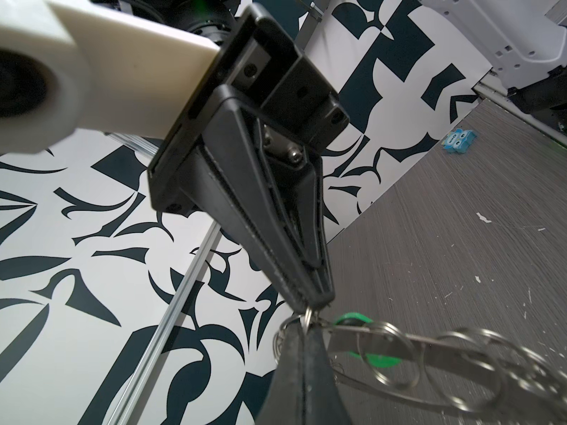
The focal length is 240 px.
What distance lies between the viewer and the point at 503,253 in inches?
14.42

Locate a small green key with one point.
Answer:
(376, 358)

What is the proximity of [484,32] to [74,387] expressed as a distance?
33.16 inches

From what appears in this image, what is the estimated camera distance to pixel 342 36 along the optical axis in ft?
1.888

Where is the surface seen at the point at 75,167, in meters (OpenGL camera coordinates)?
(-0.584, 0.120, -0.713)

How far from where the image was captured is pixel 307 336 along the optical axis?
0.084 meters

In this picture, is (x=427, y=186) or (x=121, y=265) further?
(x=121, y=265)

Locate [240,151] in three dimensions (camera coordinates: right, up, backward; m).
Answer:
(-0.016, 0.022, -0.093)

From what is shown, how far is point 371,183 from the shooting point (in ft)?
2.663

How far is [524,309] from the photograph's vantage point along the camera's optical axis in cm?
31.4

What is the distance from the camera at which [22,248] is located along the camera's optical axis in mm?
554

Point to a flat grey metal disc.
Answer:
(427, 351)

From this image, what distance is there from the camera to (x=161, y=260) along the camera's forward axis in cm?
69.0

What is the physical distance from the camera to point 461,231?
44.9 cm

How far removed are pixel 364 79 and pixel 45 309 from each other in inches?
34.43

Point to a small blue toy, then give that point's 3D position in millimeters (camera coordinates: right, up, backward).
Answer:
(458, 139), at (420, 164, -533)

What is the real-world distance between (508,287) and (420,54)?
532mm

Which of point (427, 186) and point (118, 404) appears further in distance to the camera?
point (427, 186)

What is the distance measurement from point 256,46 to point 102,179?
0.818 meters

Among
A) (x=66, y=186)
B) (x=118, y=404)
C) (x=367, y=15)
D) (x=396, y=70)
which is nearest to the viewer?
(x=118, y=404)
